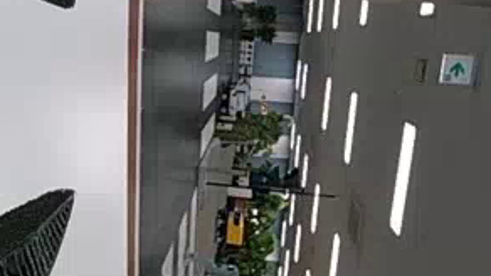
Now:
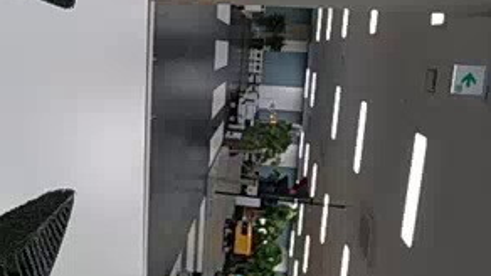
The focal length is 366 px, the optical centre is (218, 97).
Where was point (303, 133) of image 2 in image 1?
[294, 124]
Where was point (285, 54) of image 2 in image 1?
[276, 46]
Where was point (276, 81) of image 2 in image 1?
[268, 73]
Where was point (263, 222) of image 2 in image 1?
[255, 213]
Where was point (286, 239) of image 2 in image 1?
[278, 229]
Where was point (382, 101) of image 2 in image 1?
[372, 92]
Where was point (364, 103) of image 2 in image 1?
[354, 94]
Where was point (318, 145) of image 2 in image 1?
[309, 136]
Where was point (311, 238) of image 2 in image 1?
[303, 227]
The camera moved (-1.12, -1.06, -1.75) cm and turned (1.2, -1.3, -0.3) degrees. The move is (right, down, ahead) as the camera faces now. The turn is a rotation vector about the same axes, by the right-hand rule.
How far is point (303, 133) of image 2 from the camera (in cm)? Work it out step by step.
In image 1: (294, 124)
Lens distortion: small
Without the rotation = (294, 124) rotated by (-1.2, 1.3, 0.3) degrees = (303, 132)
Disparity in y = 132 - 133 = -1 px, too small to triangulate
Depth by eye ≈ 1075.4 cm
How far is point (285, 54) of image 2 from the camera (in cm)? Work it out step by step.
In image 1: (276, 46)
Lens distortion: small
Without the rotation = (276, 46) rotated by (-1.2, 1.3, 0.3) degrees = (285, 54)
Disparity in x = 285 - 285 = 0 px, too small to triangulate
Depth by eye ≈ 1110.4 cm
